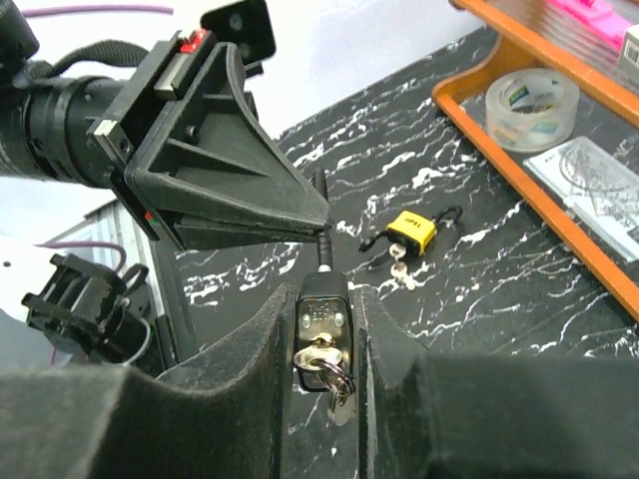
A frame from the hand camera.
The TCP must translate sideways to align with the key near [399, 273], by 6.9 centimetres right.
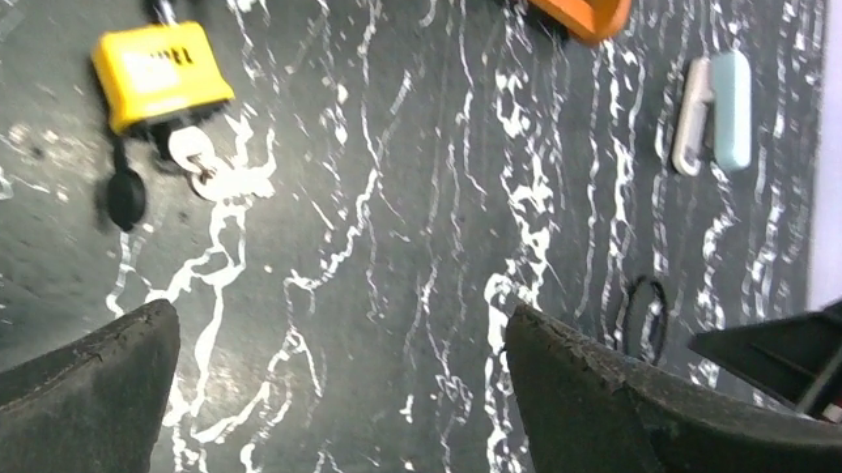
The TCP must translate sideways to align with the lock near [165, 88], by 7.1 centimetres left.
